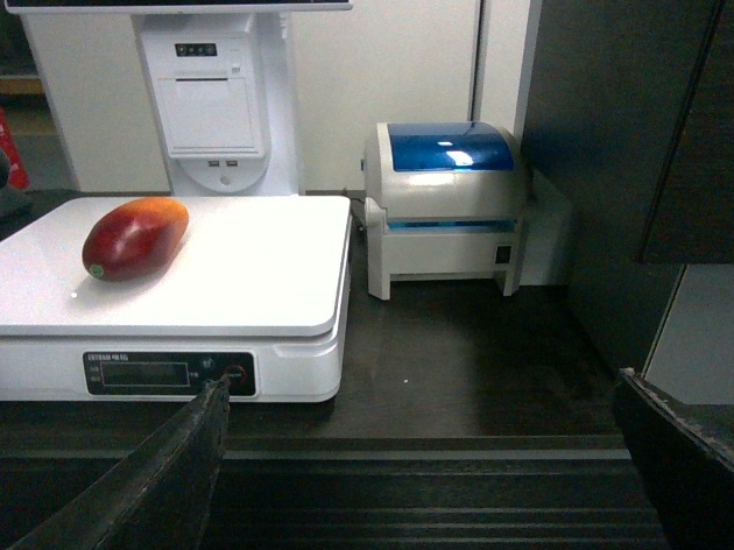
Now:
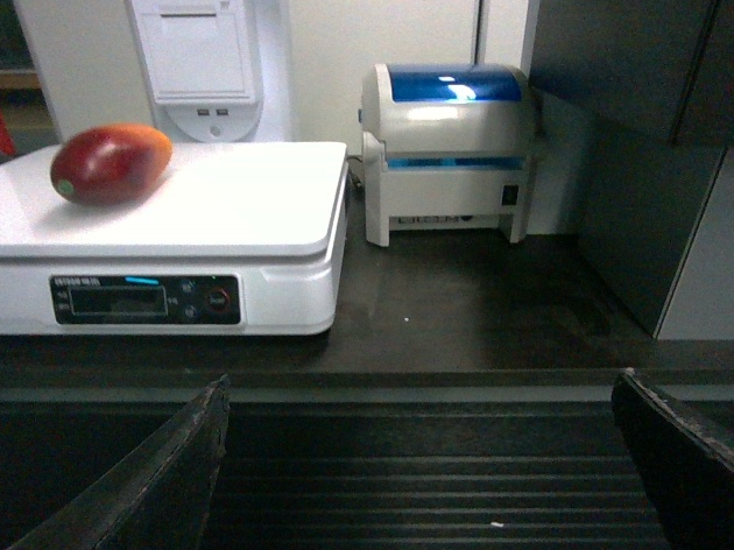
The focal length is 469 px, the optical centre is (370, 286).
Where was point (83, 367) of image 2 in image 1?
[111, 432]
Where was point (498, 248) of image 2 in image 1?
[491, 301]
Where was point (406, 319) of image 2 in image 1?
[405, 381]
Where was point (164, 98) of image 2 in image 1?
[178, 153]
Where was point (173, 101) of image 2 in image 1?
[185, 156]
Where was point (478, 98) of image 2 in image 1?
[473, 166]
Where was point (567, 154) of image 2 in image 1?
[557, 216]
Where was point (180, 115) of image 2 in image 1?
[192, 167]
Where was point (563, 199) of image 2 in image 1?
[553, 255]
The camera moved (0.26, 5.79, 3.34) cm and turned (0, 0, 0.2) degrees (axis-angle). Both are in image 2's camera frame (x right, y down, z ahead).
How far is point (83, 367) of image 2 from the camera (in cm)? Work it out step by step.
Match in image 1: (111, 432)
Lens distortion: small
With the camera's turn undone = (111, 432) rotated by (0, 0, -0.2) degrees = (112, 433)
Shift in y = 433 - 367 = 66 px
Pixels from centre = 433 - 286 = 147 px
Depth = (focal length * move down - pixels from centre * move ahead) / shift = (469 * 5.79 - 147 * 3.34) / 66 = (2715.51 - 490.98) / 66 = 2224.53 / 66 = 33.7 cm
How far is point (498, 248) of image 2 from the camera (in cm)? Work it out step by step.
Match in image 1: (491, 301)
Lens distortion: small
With the camera's turn undone = (491, 301) rotated by (0, 0, -0.2) degrees = (491, 301)
Shift in y = 301 - 248 = 53 px
Pixels from centre = 301 - 286 = 15 px
Depth = (focal length * move down - pixels from centre * move ahead) / shift = (469 * 5.79 - 15 * 3.34) / 53 = (2715.51 - 50.1) / 53 = 2665.41 / 53 = 50.3 cm
